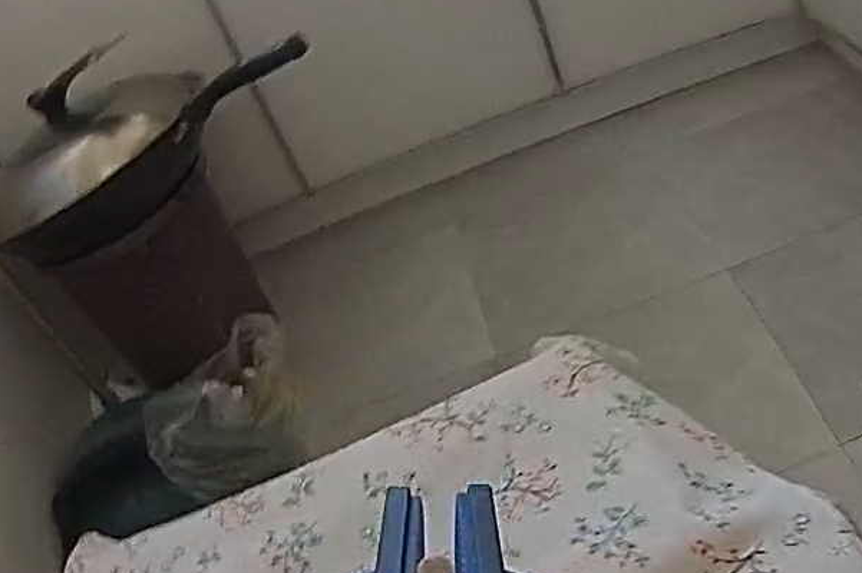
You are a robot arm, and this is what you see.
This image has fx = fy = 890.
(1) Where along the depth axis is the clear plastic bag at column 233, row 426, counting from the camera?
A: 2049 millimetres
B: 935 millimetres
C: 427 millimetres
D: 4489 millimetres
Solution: B
